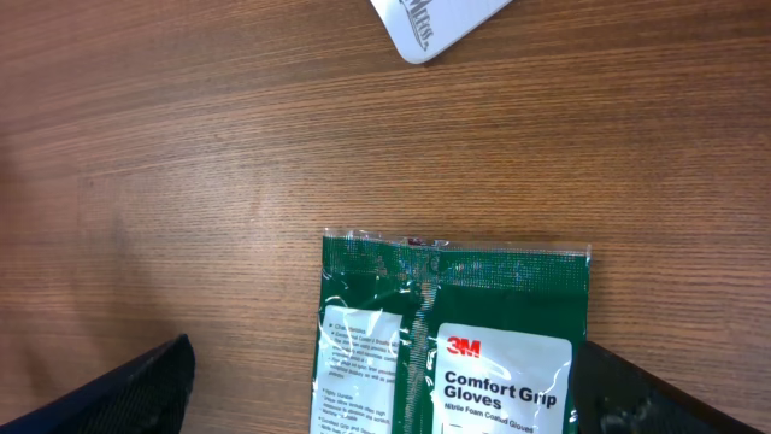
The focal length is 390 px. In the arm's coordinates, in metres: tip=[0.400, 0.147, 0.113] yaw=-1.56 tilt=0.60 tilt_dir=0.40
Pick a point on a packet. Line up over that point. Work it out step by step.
Packet: at (451, 335)
Spot straight below the gripper: (435, 309)
Error right in the picture ≈ 0.008 m
Error up in the picture ≈ -0.012 m
Picture right, in the arm's axes = (cos(yaw), sin(yaw)) = (cos(-1.56), sin(-1.56)) = (0.011, -1.000)
Picture up, in the arm's axes = (-sin(yaw), cos(yaw)) = (1.000, 0.011)
Move = error right * picture right + error up * picture up = 0.008 * (0.011, -1.000) + (-0.012) * (1.000, 0.011) = (-0.012, -0.008) m
Target = tip + move = (0.400, 0.147) + (-0.012, -0.008) = (0.388, 0.139) m
Length of the move = sqrt((-0.012)^2 + (-0.008)^2) = 0.014 m
Lined up to begin with (within 0.02 m)? 0.014 < 0.02, so yes
